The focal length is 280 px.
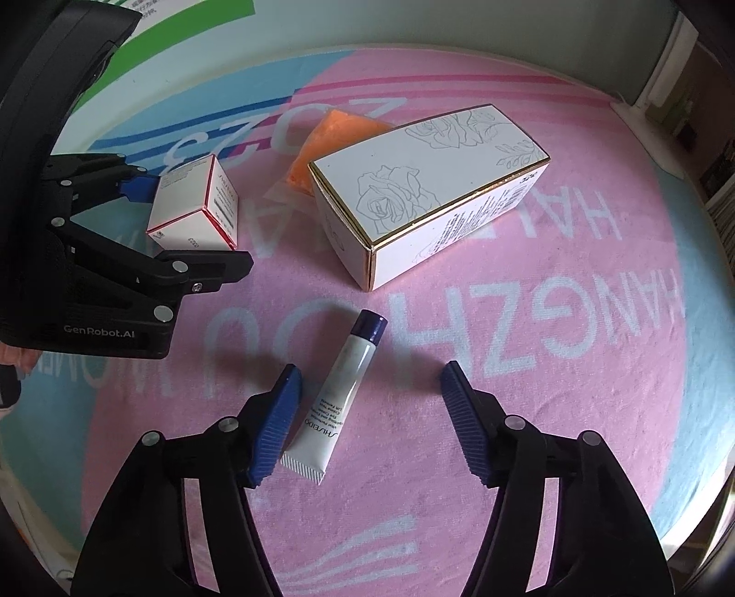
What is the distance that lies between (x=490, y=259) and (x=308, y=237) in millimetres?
100

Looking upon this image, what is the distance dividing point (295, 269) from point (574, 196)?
0.665 feet

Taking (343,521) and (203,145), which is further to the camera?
(203,145)

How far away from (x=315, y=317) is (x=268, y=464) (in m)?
0.07

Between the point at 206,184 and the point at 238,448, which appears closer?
the point at 238,448

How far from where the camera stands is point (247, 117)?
197mm

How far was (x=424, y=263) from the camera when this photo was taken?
0.468ft

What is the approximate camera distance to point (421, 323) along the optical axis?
5.20 inches

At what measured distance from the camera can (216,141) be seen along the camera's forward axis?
0.615 feet

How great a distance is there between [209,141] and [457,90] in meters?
0.23

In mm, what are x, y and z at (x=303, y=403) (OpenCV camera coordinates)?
(-31, 48, 120)

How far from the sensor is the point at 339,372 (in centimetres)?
11.5

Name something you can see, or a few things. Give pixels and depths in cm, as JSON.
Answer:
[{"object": "dark blue cap", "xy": [370, 327], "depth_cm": 12.0}]

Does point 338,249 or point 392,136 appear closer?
point 392,136

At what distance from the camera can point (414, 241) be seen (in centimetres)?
10.5

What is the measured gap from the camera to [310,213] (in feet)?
0.51

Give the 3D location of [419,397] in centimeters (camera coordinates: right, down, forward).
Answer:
(2.2, 4.4, 12.1)

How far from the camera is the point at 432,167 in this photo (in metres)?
0.10
